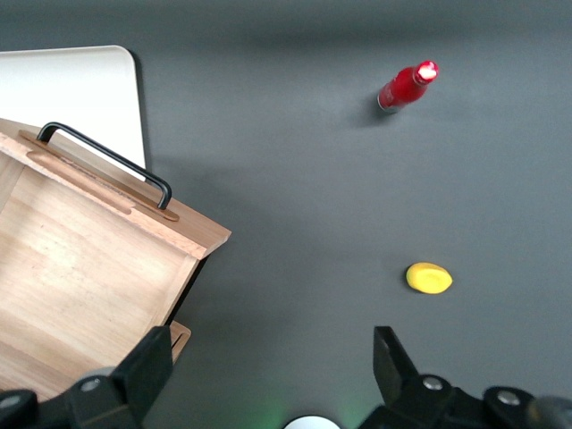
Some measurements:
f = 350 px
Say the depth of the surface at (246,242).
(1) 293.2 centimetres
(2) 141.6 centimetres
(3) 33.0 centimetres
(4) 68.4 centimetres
(4)
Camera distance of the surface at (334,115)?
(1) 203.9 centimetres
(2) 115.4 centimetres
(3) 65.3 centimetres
(3)
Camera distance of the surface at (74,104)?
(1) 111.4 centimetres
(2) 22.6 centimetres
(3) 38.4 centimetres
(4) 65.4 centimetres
(4)
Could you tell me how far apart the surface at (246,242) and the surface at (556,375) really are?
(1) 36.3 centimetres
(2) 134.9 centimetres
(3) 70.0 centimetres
(3)
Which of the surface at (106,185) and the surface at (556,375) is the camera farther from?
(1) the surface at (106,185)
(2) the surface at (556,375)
(2)
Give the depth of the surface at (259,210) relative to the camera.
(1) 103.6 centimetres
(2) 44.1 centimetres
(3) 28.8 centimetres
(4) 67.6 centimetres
(4)
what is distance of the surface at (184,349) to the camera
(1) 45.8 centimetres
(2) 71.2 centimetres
(2)
